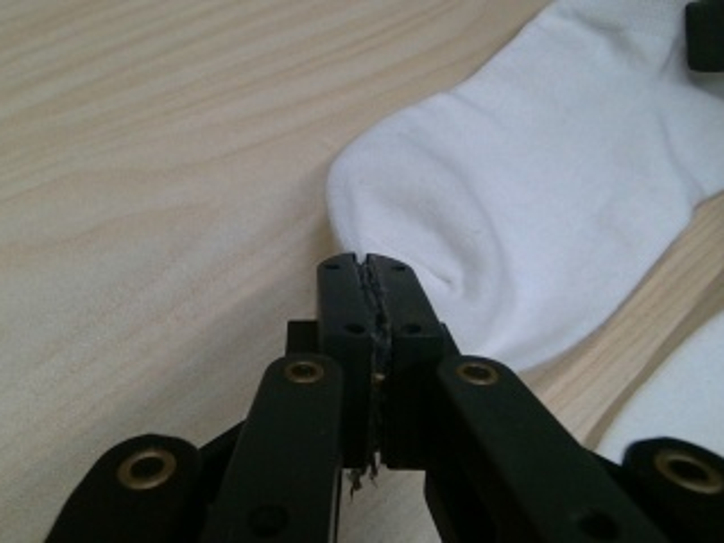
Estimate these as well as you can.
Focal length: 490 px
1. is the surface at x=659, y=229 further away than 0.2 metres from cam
no
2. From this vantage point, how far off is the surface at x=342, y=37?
Around 0.169 metres.
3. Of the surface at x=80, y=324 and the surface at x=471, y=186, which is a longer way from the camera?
It would be the surface at x=471, y=186.
